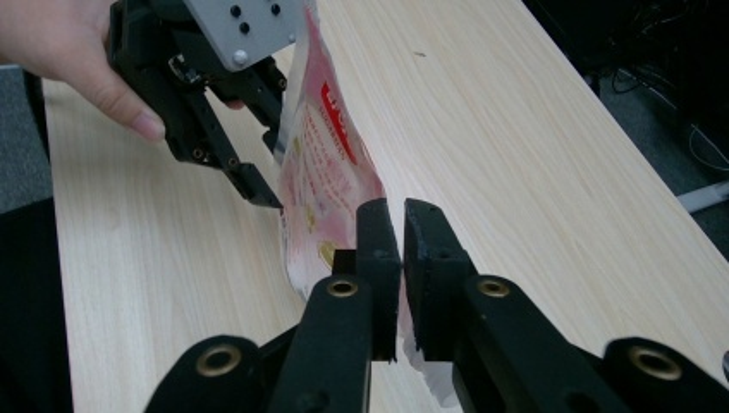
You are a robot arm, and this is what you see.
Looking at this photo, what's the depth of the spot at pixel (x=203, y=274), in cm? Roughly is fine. 28 centimetres
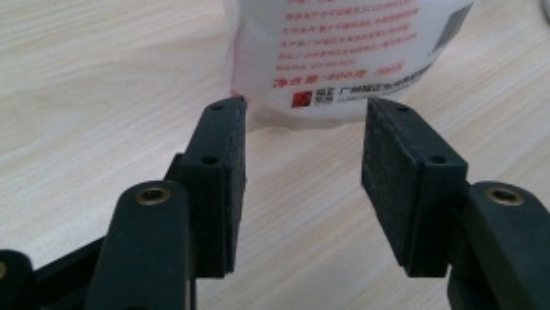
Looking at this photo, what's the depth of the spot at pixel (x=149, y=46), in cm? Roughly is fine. 21 centimetres
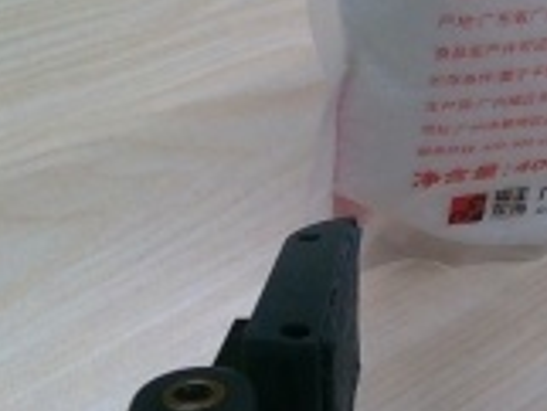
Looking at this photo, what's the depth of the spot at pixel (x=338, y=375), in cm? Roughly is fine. 8 centimetres
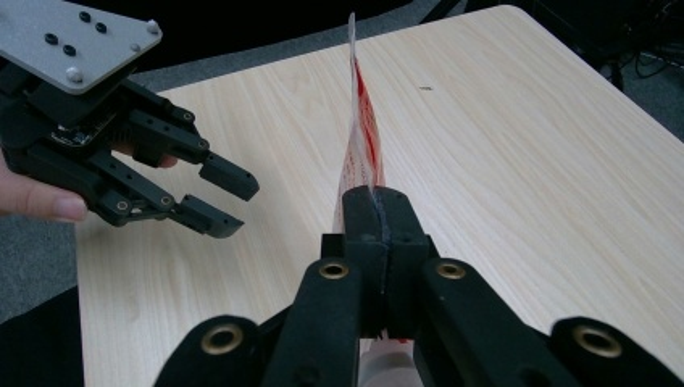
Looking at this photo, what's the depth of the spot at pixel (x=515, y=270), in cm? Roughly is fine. 29 centimetres
